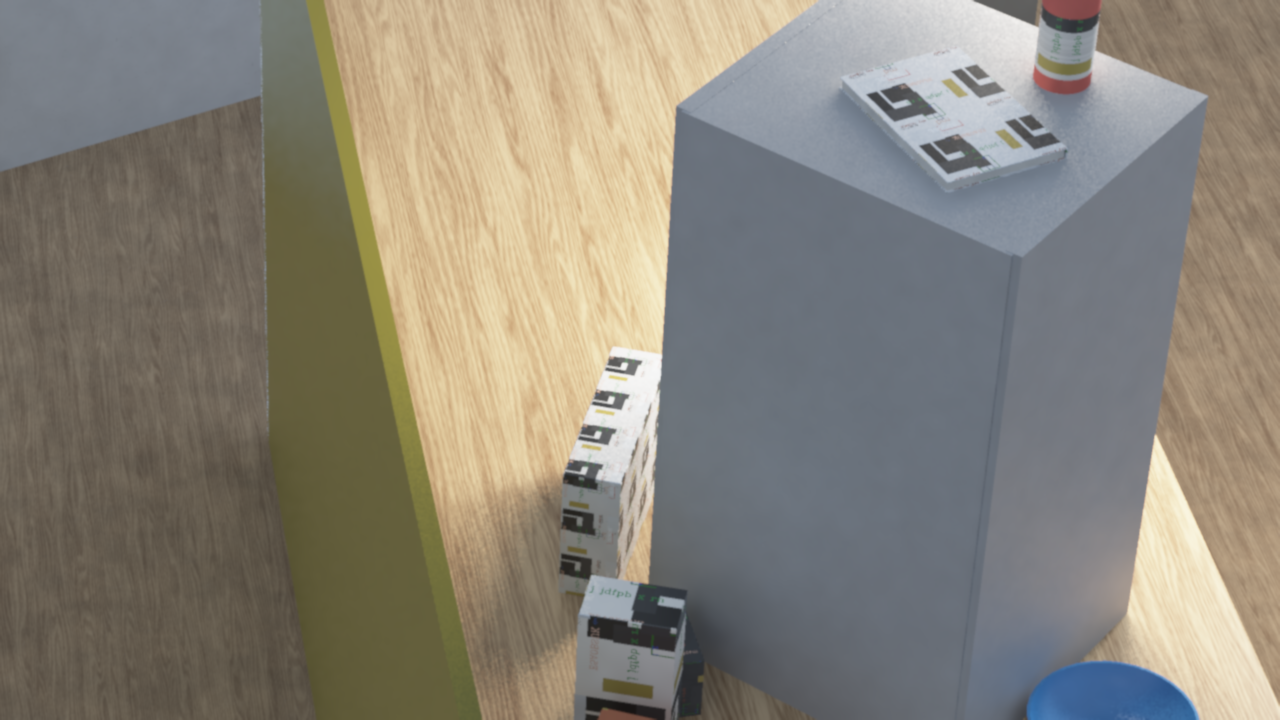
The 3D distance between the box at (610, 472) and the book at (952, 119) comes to 0.56 meters.
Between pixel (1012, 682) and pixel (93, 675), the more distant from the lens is pixel (93, 675).
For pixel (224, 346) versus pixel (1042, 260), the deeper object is pixel (224, 346).
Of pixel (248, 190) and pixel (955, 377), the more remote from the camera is pixel (248, 190).
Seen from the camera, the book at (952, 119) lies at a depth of 3.48 meters.
